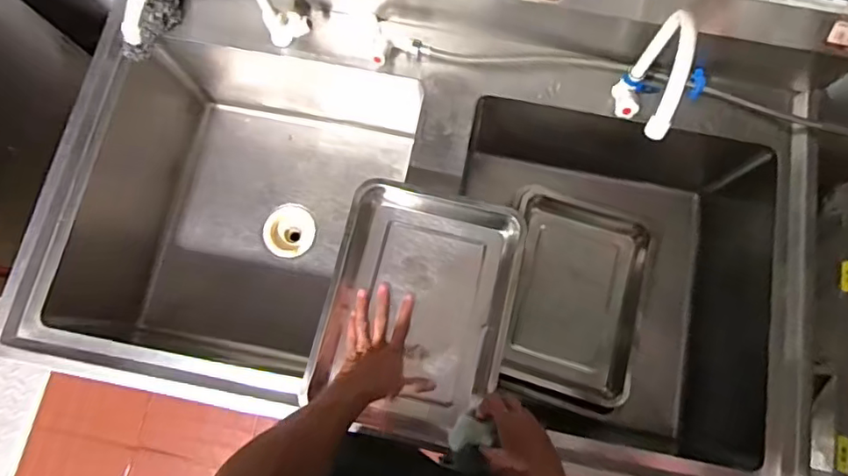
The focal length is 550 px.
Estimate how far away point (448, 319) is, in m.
0.785
